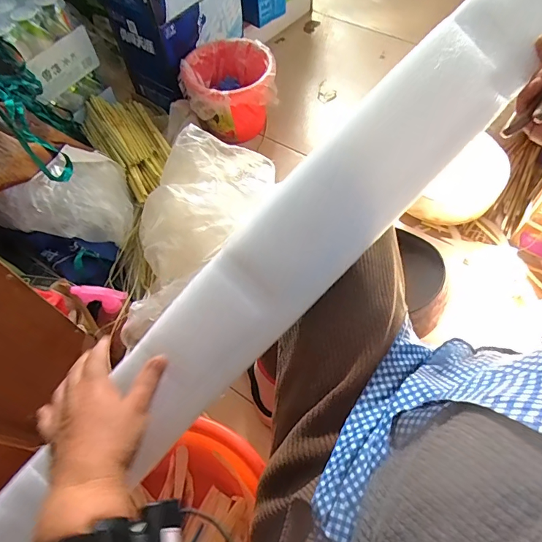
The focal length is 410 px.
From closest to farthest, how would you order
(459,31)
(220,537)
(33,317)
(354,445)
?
(354,445) → (459,31) → (33,317) → (220,537)

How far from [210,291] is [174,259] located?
1.225ft

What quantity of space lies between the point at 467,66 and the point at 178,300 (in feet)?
1.147

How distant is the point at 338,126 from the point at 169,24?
20.74 inches

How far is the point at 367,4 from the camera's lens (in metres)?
1.487

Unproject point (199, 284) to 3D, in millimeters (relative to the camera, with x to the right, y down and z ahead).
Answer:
(-69, 13, 394)

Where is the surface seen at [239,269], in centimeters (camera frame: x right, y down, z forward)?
(-2.9, -0.1, 38.7)

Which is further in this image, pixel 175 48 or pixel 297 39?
pixel 297 39

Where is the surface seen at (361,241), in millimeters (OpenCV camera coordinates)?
(83, -27, 381)

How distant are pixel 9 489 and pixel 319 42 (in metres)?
1.454

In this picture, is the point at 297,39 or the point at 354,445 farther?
the point at 297,39

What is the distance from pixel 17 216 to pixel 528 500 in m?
0.785

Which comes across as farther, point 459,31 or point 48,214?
point 48,214

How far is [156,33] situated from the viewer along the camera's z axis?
3.315 ft

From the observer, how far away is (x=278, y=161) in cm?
115.1

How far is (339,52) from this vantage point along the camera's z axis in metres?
1.356

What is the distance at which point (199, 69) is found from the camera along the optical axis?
1094mm

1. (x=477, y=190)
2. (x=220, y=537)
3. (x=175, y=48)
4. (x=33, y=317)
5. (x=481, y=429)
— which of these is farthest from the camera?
(x=175, y=48)

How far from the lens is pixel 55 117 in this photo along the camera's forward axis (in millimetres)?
1016

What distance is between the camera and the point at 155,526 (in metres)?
0.308

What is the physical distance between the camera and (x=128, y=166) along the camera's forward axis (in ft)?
3.159

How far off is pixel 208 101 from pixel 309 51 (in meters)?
0.537

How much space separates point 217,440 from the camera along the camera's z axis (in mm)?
641
